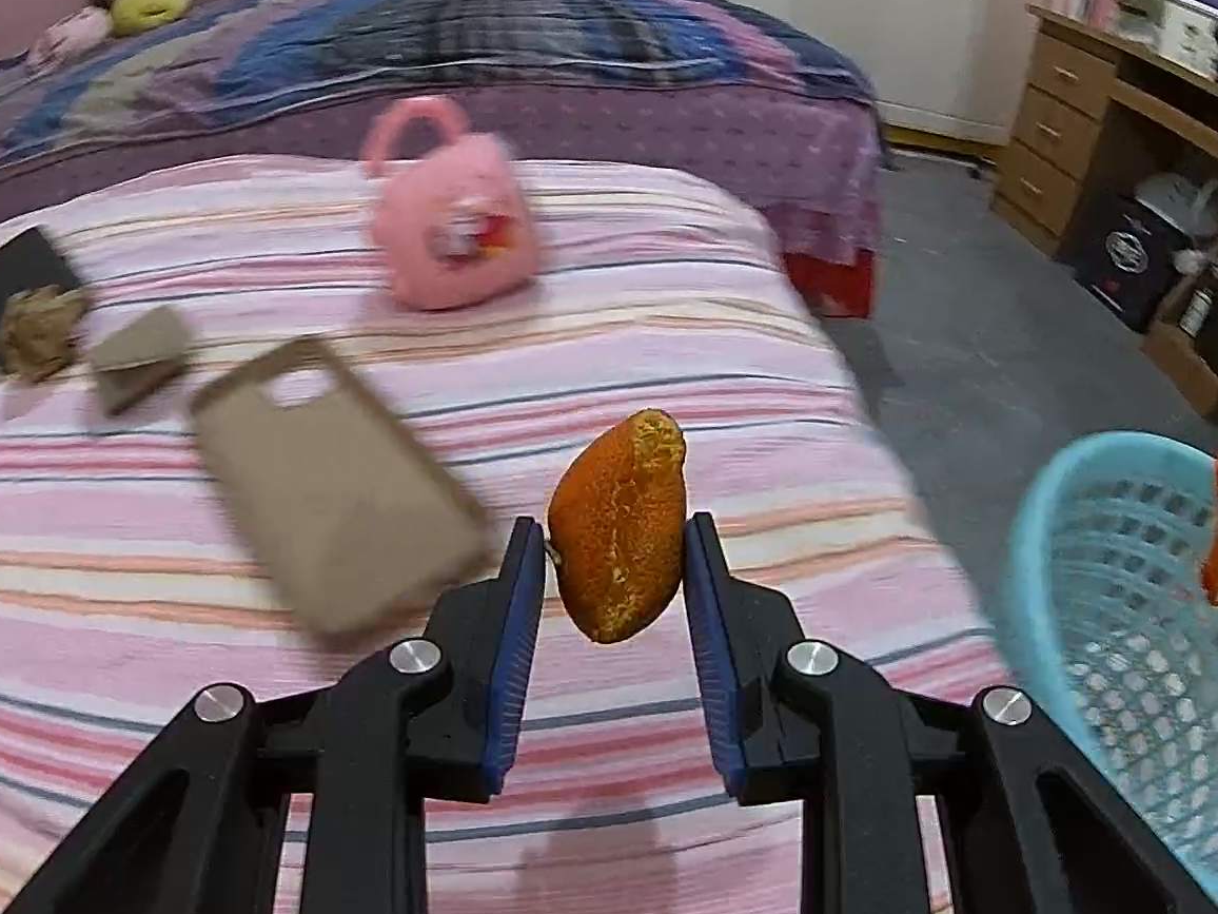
I want the one farther from the camera, the beige phone case at (350,517) or the small orange scrap at (620,503).
=> beige phone case
Can the hand, opened 4 centimeters, get around the small orange scrap at (620,503)?
=> yes
What's the camera depth reading for the pink striped sheet at (81,560), in cm? No need to be exact. Leave out the unit.
=> 18
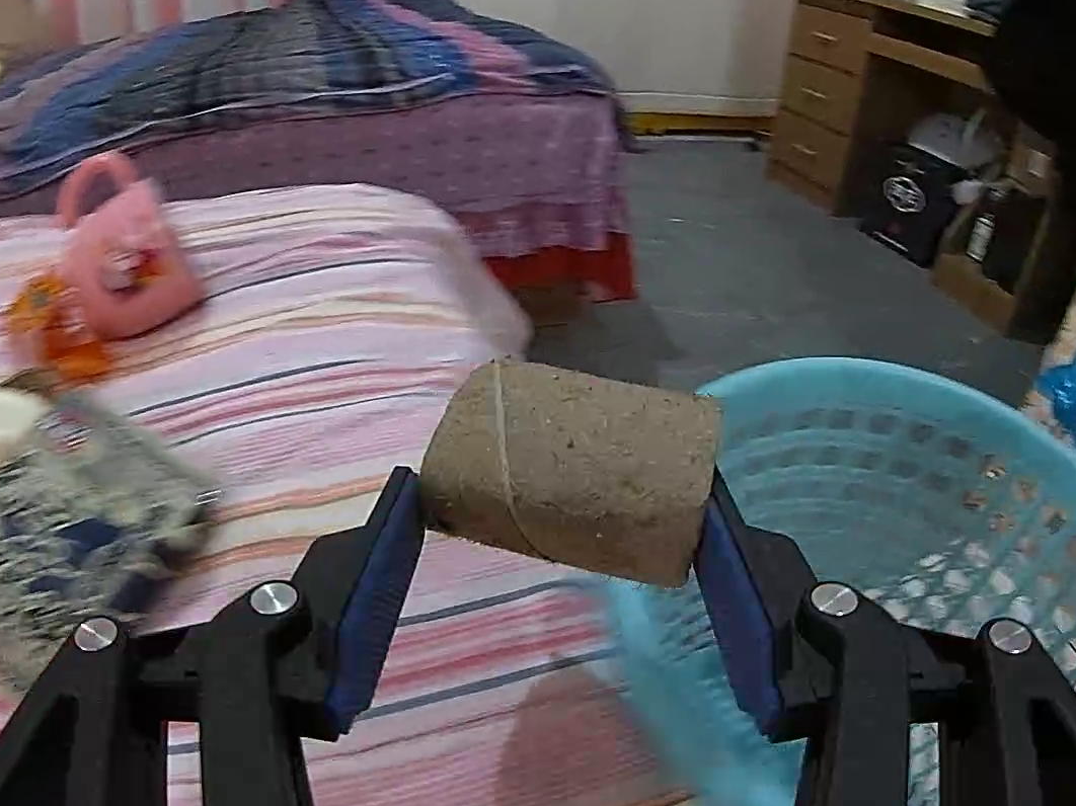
I want the one farther from the camera, the basket or the brown cardboard tube.
=> basket
Can the hand, opened 2.1 centimeters, get around the brown cardboard tube?
=> no
What's the camera depth reading for the pink toy bag, in cm? No need to be exact. Leave out the unit.
=> 27
